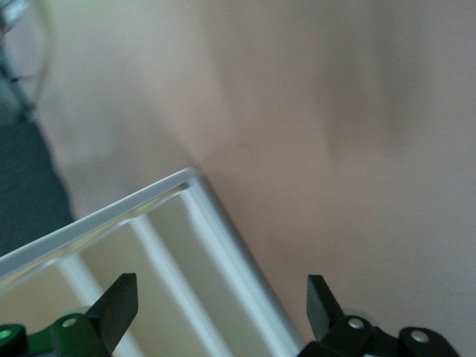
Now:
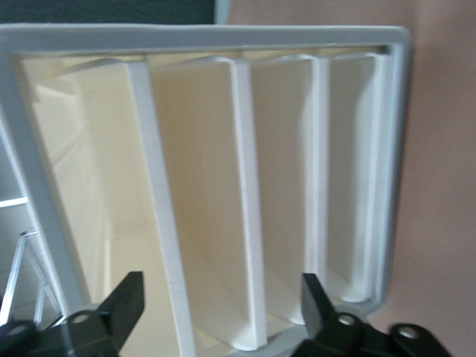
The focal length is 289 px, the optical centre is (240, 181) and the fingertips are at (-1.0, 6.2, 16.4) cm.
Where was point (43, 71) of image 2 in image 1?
out of view
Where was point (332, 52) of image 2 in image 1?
[147, 205]
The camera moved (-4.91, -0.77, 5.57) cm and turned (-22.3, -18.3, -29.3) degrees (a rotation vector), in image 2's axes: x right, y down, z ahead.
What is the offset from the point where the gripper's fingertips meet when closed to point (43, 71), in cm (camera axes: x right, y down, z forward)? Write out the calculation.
Match in image 1: out of view, so can't triangulate
Depth by eye ≈ 16.5 cm
Right of the camera ≈ -11.4 cm
Down from the camera ≈ -6.4 cm
From the fingertips = (right, down, depth) - fingertips = (-11.4, -6.4, 16.5) - (-1.0, 6.2, 16.4) = (-10.4, -12.6, 0.1) cm
If I closed now, would that point be between the fingertips? no
